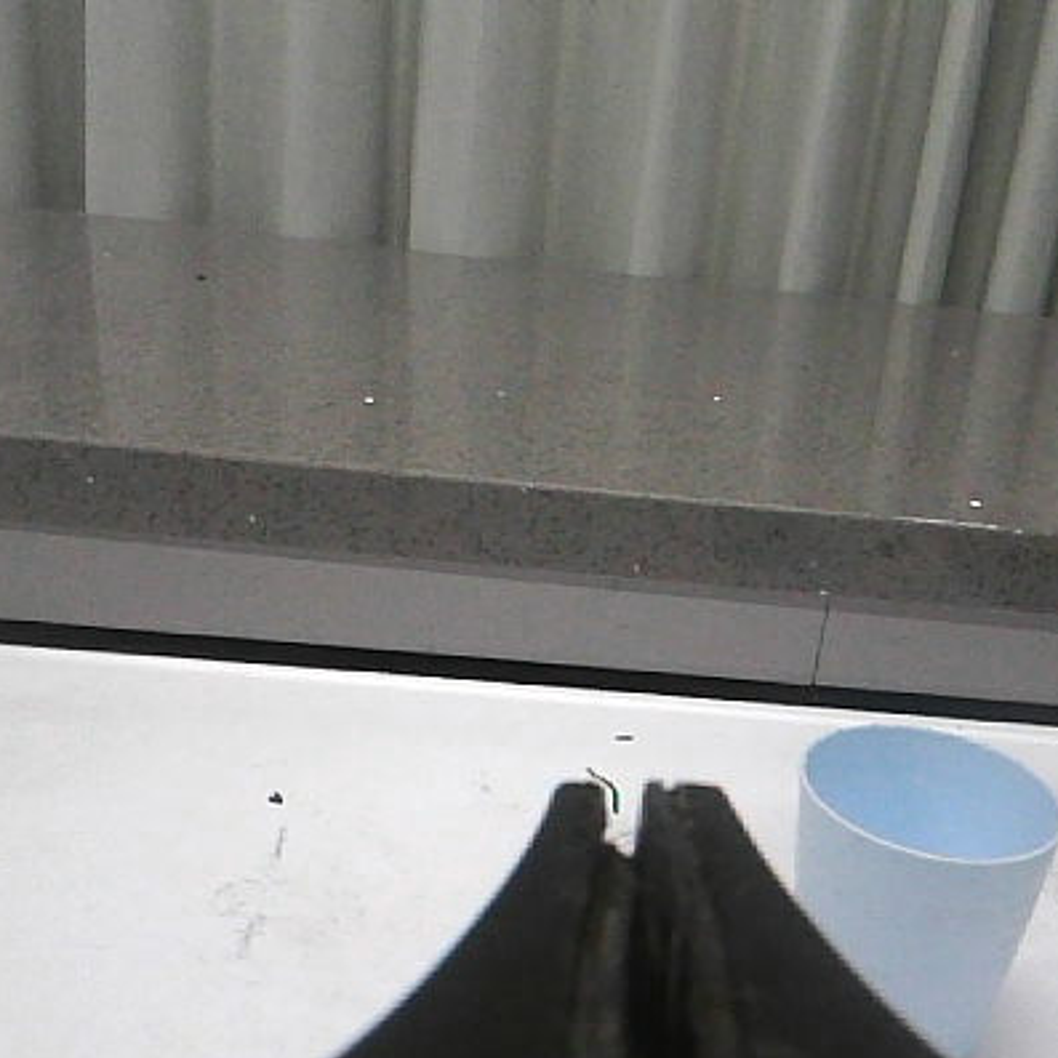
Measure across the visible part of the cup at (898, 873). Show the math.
True size ≈ 6.7 cm
Edge pixels: (797, 833), (1025, 924)
Size in pixels = sqrt((1025 - 797)^2 + (924 - 833)^2) = 245 px
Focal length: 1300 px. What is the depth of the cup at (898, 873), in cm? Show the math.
Distance from the camera = focal length * true size / size in pixels = 1300 * 6.7 / 245 = 35.6 cm
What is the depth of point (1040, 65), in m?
1.103
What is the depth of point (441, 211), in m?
1.151
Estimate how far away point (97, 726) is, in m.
0.525
